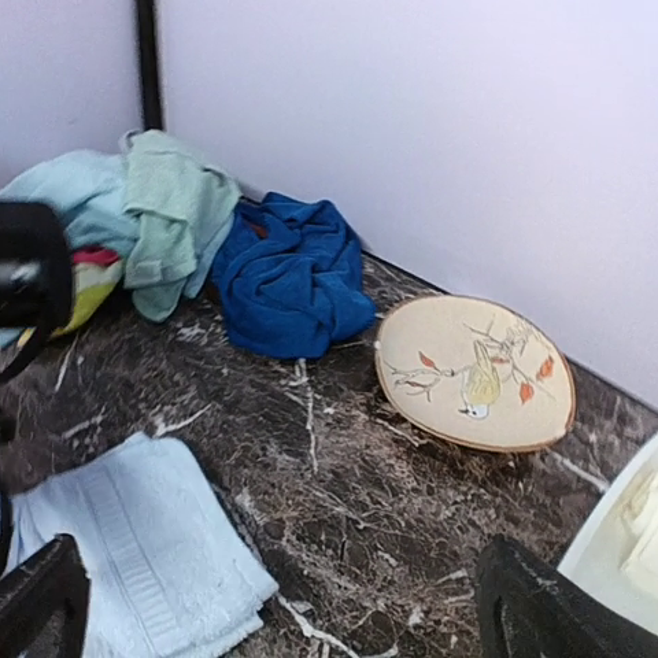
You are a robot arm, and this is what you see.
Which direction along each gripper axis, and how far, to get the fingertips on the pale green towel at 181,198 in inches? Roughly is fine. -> left by 4, then up by 0, then forward by 16
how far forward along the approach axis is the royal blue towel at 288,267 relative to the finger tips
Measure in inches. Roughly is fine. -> 16
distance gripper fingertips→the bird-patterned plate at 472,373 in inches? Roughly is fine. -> 14
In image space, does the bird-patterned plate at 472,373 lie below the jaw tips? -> no
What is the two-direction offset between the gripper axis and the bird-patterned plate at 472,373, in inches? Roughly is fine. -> right by 7, then down by 5
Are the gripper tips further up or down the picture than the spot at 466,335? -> down
